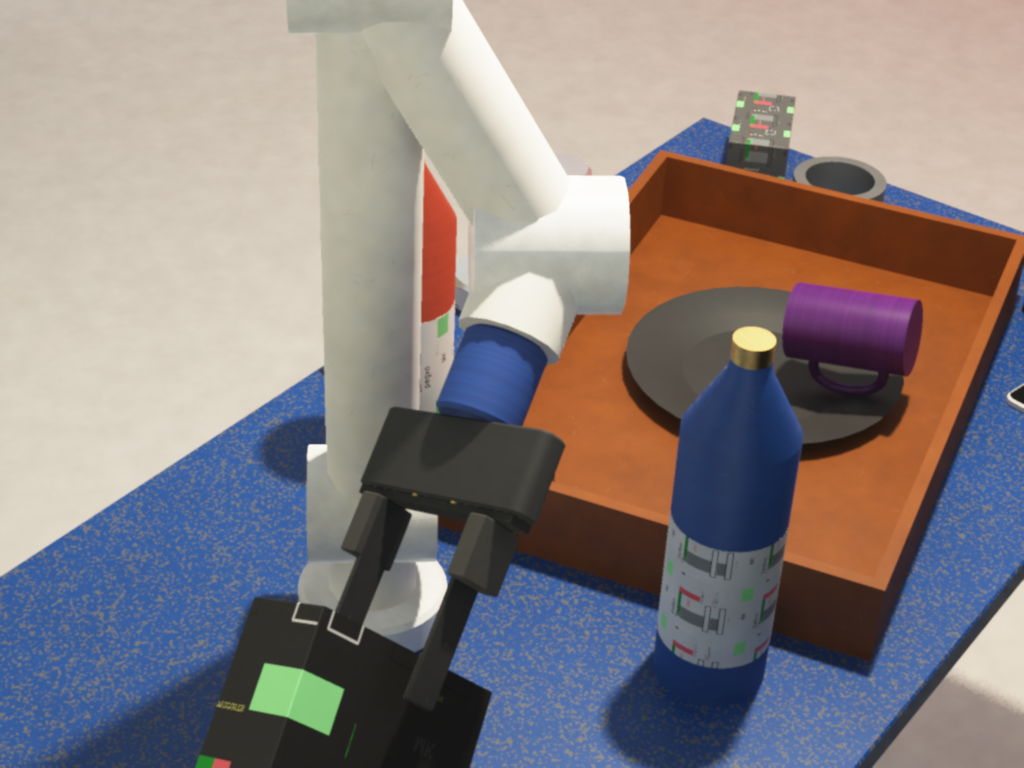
Q1. How long would a straight line from the box at column 761, row 133 to the bottle at column 728, row 529 be? Report lengths in m.
A1. 0.83 m

Q2. How far from the camera would you say the mug at column 852, row 333 is? Report lengths in m.
A2. 1.68 m

Q3. Say the depth of the bottle at column 728, row 529. Report lengths in m.
A3. 1.33 m

Q4. Determine whether the spot at column 500, row 725 is positioned farther from the camera than the box at column 761, row 133. Return a boolean.
A4. False

